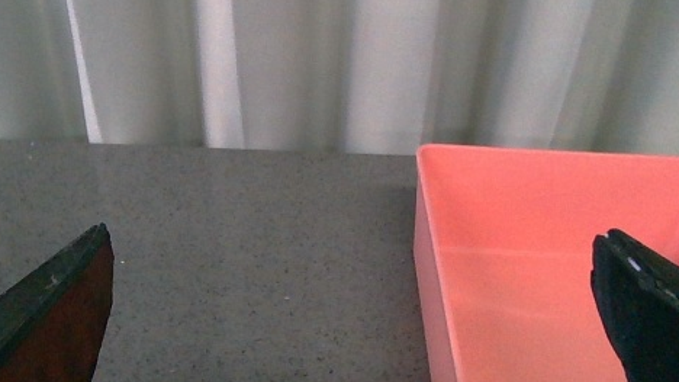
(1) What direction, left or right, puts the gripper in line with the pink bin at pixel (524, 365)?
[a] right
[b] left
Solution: a
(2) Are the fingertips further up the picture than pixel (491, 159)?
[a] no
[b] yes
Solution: a
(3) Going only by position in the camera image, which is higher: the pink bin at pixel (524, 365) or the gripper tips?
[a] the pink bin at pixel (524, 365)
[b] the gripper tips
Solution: b
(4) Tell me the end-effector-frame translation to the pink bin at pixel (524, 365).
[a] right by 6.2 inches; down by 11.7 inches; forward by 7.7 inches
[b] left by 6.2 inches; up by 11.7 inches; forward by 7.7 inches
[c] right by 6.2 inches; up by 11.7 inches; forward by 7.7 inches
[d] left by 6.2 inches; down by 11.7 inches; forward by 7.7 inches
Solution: a
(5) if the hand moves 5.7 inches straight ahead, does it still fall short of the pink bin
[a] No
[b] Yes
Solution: b
